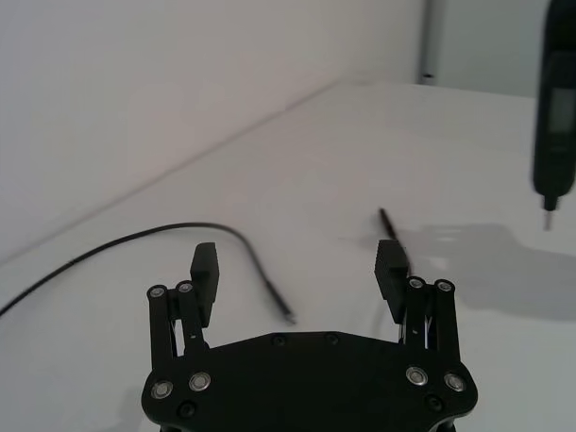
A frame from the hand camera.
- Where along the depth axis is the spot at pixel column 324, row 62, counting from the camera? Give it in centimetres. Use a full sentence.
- Measured from the camera, the spot at pixel column 324, row 62 is 69.0 cm away.
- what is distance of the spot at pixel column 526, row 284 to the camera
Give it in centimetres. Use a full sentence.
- From where the picture was taken, the spot at pixel column 526, row 284 is about 27.1 cm away.
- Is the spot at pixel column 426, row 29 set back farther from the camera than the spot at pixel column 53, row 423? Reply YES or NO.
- YES
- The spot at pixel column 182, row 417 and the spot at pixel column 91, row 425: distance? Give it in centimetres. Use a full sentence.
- The real-world distance between the spot at pixel column 182, row 417 and the spot at pixel column 91, row 425 is approximately 18.6 cm.
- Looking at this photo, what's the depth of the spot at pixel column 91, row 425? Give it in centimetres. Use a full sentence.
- Seen from the camera, the spot at pixel column 91, row 425 lies at a depth of 23.0 cm.
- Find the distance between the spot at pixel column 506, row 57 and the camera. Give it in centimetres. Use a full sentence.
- Seen from the camera, the spot at pixel column 506, row 57 lies at a depth of 79.3 cm.
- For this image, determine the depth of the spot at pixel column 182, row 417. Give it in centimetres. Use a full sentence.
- The camera's distance to the spot at pixel column 182, row 417 comes out to 9.4 cm.
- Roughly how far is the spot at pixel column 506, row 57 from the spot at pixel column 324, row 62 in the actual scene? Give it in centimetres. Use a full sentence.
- The 3D distance between the spot at pixel column 506, row 57 and the spot at pixel column 324, row 62 comes to 41.6 cm.
